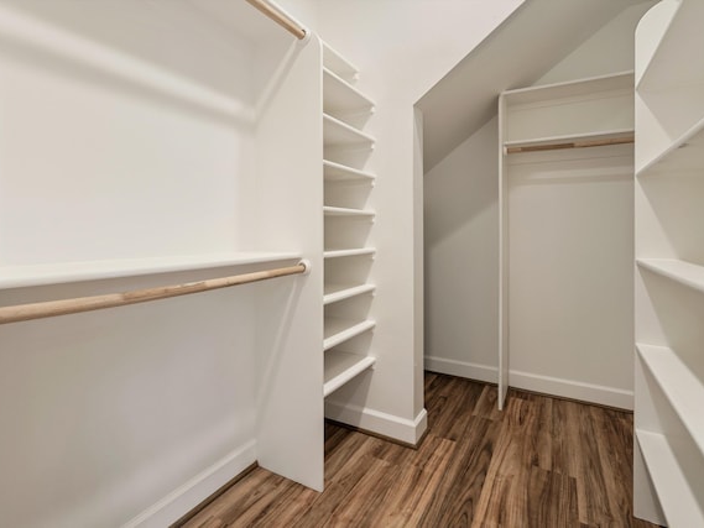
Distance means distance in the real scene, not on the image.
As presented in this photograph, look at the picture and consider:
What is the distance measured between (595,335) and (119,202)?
8.99ft

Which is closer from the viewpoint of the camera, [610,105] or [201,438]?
[201,438]

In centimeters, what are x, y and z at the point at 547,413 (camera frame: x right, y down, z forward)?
(123, 94, 226)

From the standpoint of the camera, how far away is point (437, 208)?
9.47 ft

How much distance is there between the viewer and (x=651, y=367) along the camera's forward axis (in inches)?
47.9

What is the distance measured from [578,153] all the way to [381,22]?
1.49 metres

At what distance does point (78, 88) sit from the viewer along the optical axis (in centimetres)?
106

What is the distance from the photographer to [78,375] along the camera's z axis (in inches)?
42.4

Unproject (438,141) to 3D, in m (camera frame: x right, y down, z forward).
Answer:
(0.62, -0.87, 2.56)

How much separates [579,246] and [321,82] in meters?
1.98

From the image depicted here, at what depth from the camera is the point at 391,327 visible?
2.02 metres

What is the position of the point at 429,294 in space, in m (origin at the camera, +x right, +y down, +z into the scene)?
(0.64, 0.25, 2.97)

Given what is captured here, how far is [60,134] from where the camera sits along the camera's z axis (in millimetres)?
1021

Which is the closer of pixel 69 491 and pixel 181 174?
pixel 69 491

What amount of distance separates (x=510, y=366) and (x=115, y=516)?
243 centimetres

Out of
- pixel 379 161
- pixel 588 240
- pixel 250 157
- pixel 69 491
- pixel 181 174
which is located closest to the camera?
pixel 69 491

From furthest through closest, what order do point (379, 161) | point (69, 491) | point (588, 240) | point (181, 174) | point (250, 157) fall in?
point (588, 240), point (379, 161), point (250, 157), point (181, 174), point (69, 491)

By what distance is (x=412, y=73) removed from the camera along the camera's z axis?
6.17 ft

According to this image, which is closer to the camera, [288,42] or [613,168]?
[288,42]

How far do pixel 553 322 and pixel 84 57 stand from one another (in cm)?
281

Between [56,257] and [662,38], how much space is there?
1869mm

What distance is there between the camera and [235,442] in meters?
1.63

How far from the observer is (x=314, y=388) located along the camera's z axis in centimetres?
153
